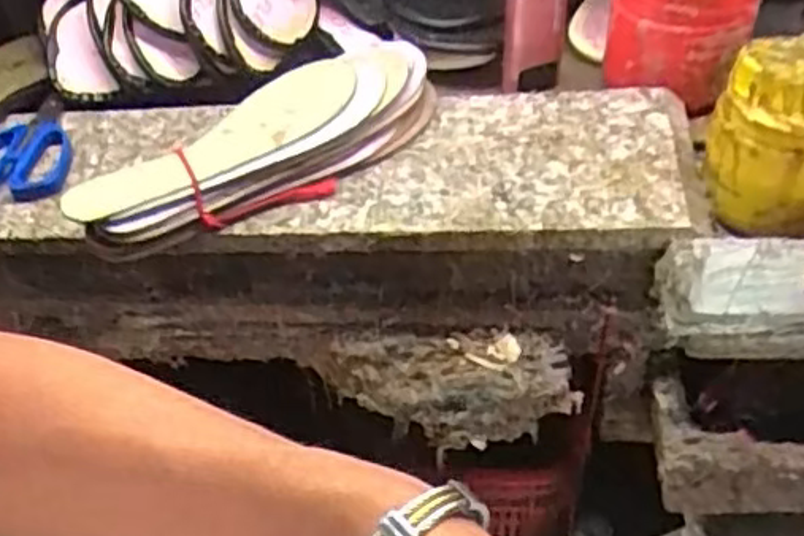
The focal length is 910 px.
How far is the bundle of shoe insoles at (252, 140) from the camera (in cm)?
61.9
